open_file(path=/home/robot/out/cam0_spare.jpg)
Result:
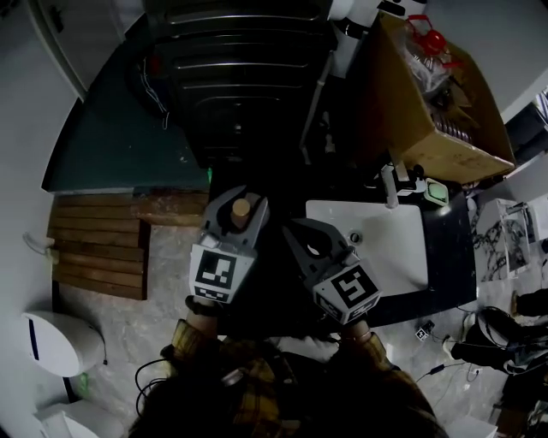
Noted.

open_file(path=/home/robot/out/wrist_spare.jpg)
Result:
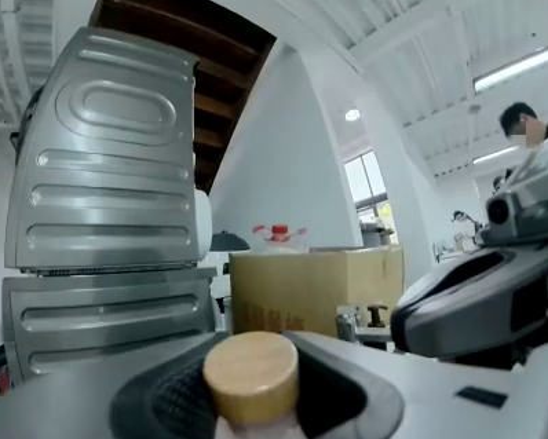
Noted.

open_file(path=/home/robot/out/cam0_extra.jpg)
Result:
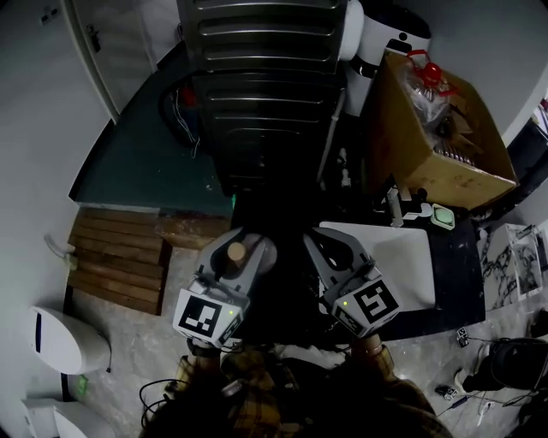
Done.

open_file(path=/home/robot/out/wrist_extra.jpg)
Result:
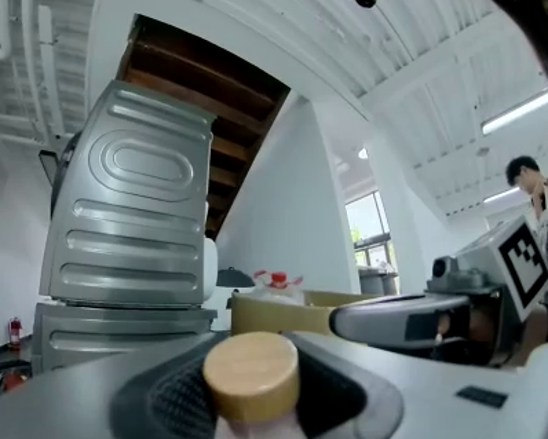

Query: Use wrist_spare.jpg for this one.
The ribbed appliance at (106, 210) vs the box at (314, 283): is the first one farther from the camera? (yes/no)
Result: no
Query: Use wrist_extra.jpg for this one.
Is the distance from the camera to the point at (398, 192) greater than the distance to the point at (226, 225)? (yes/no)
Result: no
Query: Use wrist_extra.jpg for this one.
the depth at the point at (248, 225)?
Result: Maybe 194.0 centimeters.
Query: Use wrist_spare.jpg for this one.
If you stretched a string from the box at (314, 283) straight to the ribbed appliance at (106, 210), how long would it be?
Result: Approximately 55.4 centimeters.
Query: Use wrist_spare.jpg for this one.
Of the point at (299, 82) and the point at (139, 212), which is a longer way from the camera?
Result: the point at (299, 82)
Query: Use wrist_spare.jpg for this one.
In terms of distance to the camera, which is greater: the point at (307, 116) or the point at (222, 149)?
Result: The point at (222, 149) is further away.
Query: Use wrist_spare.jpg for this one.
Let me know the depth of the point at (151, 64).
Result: Roughly 54.8 centimeters from the viewpoint.
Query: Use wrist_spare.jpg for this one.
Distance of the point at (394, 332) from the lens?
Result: 8.8 centimeters or so.
